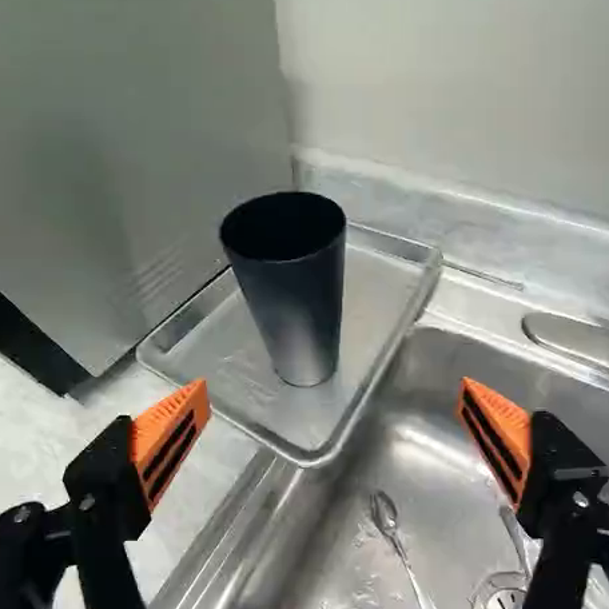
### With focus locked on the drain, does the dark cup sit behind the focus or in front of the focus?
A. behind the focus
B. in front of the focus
B

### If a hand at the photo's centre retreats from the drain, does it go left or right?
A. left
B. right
A

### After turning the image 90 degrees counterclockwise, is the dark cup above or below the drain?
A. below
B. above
A

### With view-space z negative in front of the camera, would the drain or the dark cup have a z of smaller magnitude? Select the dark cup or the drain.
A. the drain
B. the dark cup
B

